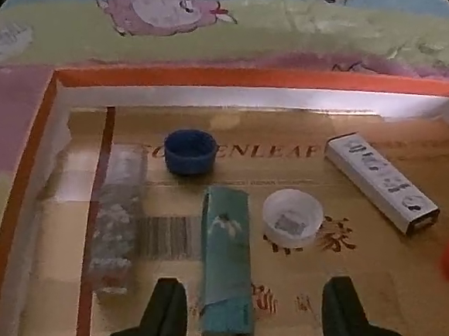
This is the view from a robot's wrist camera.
Operator: Reading the picture as a north-up map, is the white cap located at (293, 215) further south than the blue cap located at (190, 152)?
Robot: Yes.
Operator: Treating the picture as a map oriented with north at the top, which is further south: the blue cap located at (190, 152) or the white cap located at (293, 215)?
Robot: The white cap.
Operator: If a person looks straight into the lens, is the blue cap located at (190, 152) on their left side relative to the white cap located at (293, 215)?
Robot: No.
Operator: To move the white box located at (383, 182) off the picture by the shortest route, should it be slid right or left?
Robot: Right.
